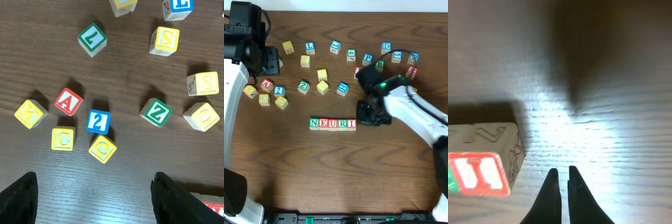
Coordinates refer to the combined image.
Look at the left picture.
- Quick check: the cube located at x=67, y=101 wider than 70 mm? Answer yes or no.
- no
